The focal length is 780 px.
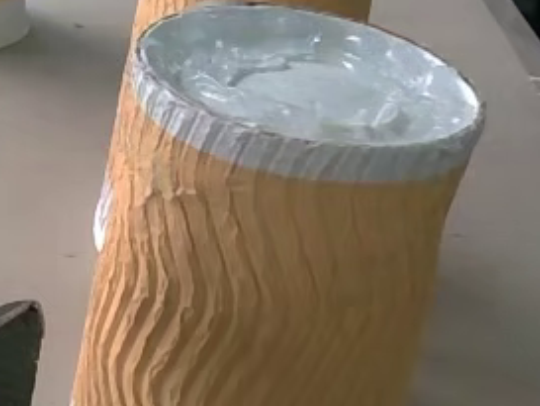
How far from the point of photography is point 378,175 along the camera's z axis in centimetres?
10.5

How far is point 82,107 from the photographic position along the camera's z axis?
0.280m

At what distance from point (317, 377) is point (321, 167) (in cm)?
3.4

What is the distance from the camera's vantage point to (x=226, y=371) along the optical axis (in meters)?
0.114

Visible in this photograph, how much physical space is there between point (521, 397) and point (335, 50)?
4.15 inches

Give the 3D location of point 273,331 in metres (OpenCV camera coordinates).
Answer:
(0.001, 0.018, 0.111)

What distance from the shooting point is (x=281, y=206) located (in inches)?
4.08

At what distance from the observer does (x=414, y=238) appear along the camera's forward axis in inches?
4.51

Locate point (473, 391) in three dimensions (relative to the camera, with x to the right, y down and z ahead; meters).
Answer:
(0.051, 0.047, 0.192)

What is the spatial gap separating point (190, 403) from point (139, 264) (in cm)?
2.3

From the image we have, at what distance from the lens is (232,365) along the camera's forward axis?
0.372 feet

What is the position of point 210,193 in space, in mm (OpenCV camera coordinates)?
(-8, -1, 105)

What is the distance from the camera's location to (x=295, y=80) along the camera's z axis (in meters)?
0.124

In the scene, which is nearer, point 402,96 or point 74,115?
point 402,96

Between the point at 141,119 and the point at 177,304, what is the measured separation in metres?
0.027

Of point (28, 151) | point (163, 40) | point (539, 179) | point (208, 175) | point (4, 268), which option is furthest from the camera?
point (539, 179)

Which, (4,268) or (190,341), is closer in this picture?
(190,341)

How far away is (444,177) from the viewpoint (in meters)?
0.113

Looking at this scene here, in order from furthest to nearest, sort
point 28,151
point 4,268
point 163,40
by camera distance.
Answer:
point 28,151
point 4,268
point 163,40

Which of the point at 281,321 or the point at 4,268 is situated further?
the point at 4,268

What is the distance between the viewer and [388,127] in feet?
0.366

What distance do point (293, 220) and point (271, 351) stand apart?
2.1cm

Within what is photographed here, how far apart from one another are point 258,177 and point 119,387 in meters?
0.045
